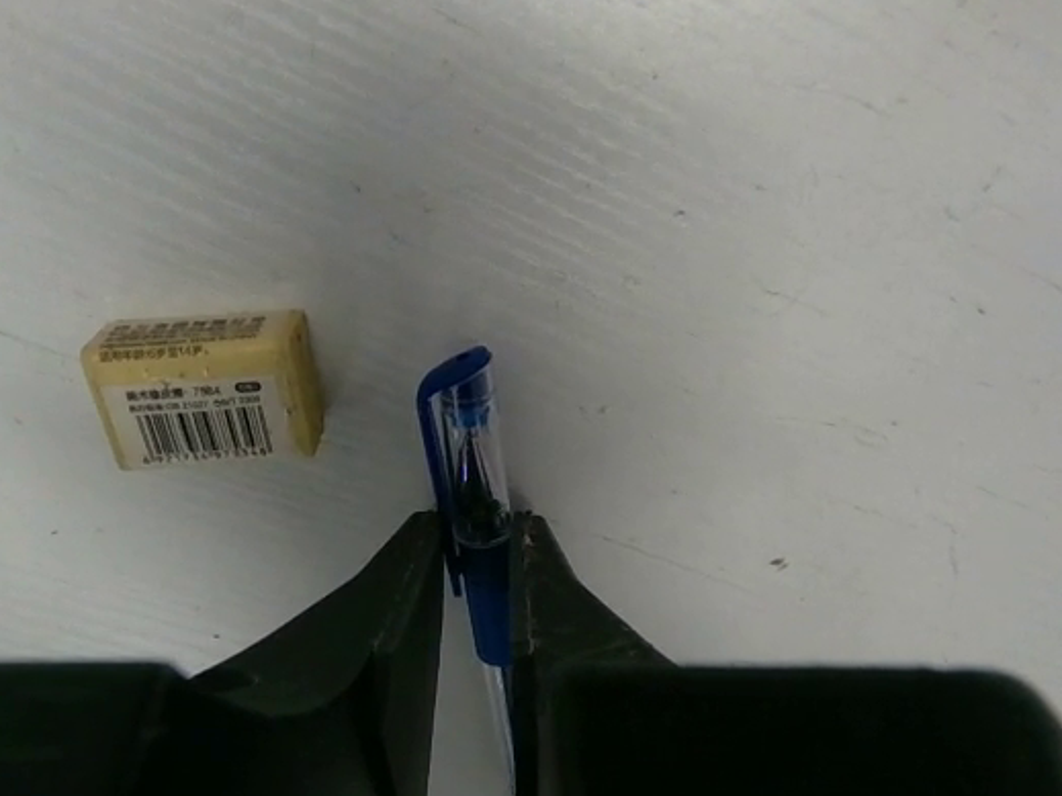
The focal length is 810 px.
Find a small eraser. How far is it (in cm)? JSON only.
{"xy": [215, 387], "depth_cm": 12.3}
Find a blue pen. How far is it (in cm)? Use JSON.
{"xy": [455, 393], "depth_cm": 13.1}
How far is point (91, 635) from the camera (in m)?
0.17
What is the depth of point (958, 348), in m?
0.14
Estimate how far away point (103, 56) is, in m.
0.11
